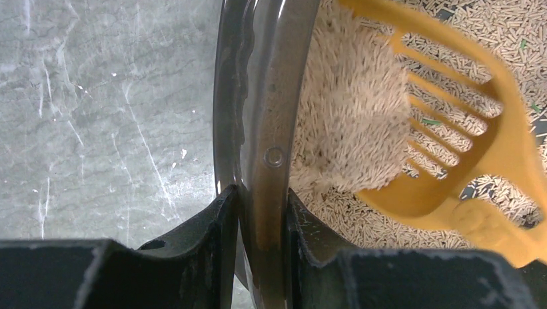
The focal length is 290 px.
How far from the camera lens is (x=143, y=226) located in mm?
239

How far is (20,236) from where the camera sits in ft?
0.79

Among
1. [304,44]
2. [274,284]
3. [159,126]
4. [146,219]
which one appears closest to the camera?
[304,44]

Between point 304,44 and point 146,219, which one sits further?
point 146,219

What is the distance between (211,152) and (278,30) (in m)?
0.14

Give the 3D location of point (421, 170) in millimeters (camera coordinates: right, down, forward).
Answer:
(112, 12, 216)

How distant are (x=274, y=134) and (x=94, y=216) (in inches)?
8.16

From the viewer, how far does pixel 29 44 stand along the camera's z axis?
0.19 metres

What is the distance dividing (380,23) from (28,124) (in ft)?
0.84

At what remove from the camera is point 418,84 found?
0.640ft

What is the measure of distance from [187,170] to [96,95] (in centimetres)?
8.3

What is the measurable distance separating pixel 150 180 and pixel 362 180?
16.4cm

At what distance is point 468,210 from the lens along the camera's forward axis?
0.758 feet

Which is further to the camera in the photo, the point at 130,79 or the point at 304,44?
the point at 130,79

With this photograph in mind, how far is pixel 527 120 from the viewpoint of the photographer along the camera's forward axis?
204 millimetres

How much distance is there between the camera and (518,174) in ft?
0.72

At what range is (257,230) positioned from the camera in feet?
0.36

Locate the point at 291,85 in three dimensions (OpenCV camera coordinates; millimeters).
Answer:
(6, -23, 98)

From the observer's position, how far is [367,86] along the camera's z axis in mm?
194

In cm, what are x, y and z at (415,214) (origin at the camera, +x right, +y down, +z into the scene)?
(11.3, 4.8, 22.7)

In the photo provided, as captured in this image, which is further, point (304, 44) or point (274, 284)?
point (274, 284)

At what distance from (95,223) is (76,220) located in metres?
0.01

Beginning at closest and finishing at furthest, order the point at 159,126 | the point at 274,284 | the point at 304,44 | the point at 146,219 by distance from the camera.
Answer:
the point at 304,44
the point at 274,284
the point at 159,126
the point at 146,219
